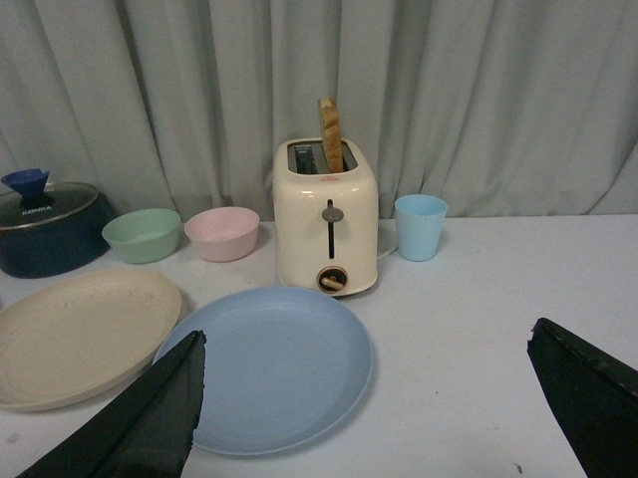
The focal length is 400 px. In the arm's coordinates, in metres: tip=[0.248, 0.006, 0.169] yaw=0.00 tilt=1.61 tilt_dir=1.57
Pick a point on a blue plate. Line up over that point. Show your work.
Blue plate: pixel (289, 353)
Spot straight below the gripper: below the image
Offset right in the image: about -0.048 m
Offset up in the image: about 0.256 m
Image right, in the arm's axes = (cos(yaw), sin(yaw)) = (cos(0.00), sin(0.00)) = (1.000, 0.000)
Image up, in the arm's axes = (-sin(yaw), cos(yaw)) = (0.000, 1.000)
Move = offset right * image right + offset up * image up = -0.048 * (1.000, 0.000) + 0.256 * (0.000, 1.000) = (-0.048, 0.256) m
Goal = tip + move = (0.248, 0.006) + (-0.048, 0.256) = (0.200, 0.262) m
Distance to move = sqrt((-0.048)^2 + 0.256^2) = 0.260 m
Already lined up (within 0.02 m)? 0.260 >= 0.02, so no
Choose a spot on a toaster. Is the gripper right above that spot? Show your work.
Toaster: pixel (326, 211)
Spot straight below the gripper: below the image
Offset right in the image: about -0.003 m
Offset up in the image: about 0.338 m
Image right, in the arm's axes = (cos(yaw), sin(yaw)) = (cos(0.00), sin(0.00)) = (1.000, 0.000)
Image up, in the arm's axes = (-sin(yaw), cos(yaw)) = (0.000, 1.000)
Move = offset right * image right + offset up * image up = -0.003 * (1.000, 0.000) + 0.338 * (0.000, 1.000) = (-0.003, 0.338) m
Goal = tip + move = (0.248, 0.006) + (-0.003, 0.338) = (0.245, 0.344) m
Distance to move = sqrt((-0.003)^2 + 0.338^2) = 0.338 m
Lined up (within 0.02 m)? 0.338 >= 0.02, so no
